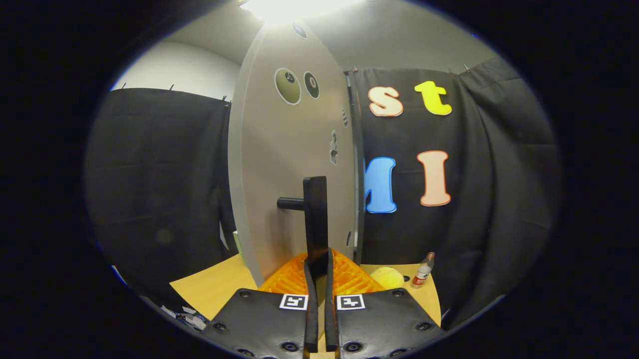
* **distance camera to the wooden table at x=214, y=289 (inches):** 18.5
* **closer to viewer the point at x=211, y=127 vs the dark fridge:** Not visible
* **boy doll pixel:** No boy doll in this image
